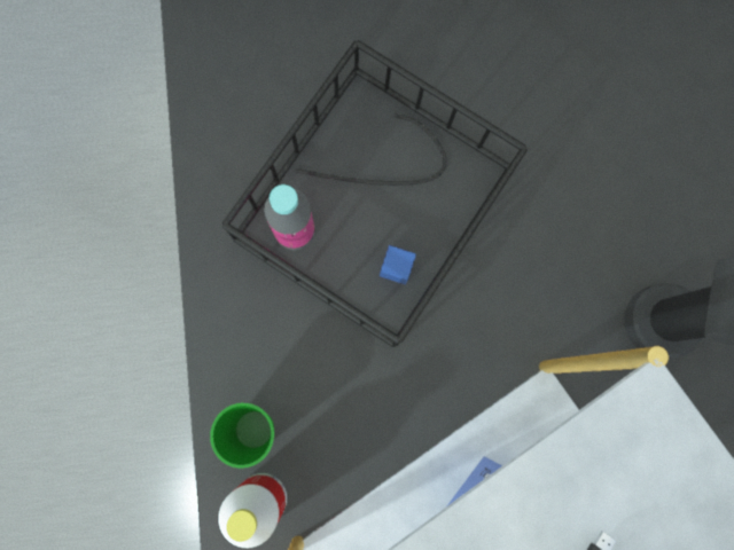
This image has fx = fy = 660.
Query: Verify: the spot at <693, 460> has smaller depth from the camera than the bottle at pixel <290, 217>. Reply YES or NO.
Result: YES.
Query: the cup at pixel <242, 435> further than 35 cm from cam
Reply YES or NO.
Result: YES.
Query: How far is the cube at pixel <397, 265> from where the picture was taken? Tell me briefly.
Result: Somewhere near 83.4 cm.
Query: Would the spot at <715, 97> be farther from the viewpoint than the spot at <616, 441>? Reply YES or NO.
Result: YES.
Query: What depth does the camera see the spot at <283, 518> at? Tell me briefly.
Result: I'd say 81.4 cm.
